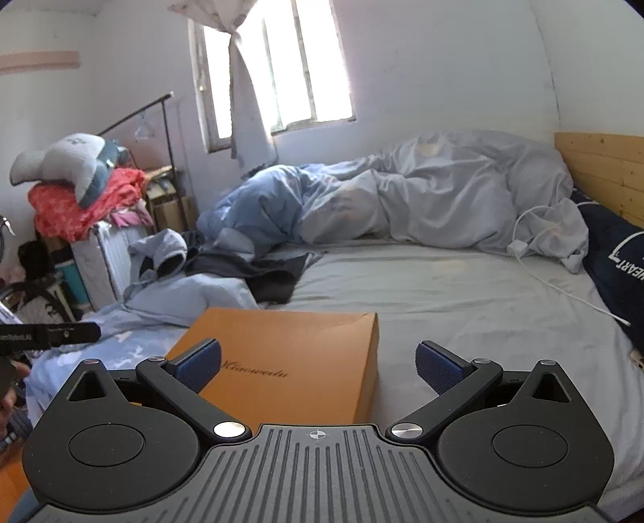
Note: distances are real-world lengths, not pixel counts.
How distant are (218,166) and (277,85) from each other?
0.458 meters

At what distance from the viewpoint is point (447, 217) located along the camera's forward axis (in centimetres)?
61.3

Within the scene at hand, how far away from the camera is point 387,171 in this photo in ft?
2.367

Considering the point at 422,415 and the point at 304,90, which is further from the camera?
the point at 304,90

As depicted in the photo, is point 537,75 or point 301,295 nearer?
point 301,295

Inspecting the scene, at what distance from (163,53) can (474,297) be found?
178.6 cm

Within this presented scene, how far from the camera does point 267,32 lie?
1081 millimetres

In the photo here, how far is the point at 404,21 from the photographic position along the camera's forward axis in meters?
0.853

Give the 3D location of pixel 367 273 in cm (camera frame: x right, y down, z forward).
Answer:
(8.4, 0.2, 52.7)

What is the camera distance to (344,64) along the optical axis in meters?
1.021

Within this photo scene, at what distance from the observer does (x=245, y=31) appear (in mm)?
1090

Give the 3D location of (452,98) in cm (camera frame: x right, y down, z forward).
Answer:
(41.7, -54.5, 76.6)

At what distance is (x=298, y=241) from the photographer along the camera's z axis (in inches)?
28.15

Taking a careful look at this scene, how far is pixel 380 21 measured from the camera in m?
0.883

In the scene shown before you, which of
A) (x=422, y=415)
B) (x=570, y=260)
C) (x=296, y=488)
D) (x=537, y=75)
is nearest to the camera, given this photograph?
(x=296, y=488)

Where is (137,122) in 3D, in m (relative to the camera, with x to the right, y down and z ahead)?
(-1.063, -0.876, 1.378)

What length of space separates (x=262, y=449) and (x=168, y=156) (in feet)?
5.749

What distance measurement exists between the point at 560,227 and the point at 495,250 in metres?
0.177

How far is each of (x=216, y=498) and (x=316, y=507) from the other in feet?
0.054

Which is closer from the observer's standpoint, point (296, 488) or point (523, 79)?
point (296, 488)

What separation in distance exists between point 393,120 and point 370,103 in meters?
0.124

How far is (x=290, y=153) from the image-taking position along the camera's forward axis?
1014mm

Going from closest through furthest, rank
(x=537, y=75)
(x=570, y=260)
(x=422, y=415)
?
(x=422, y=415), (x=570, y=260), (x=537, y=75)
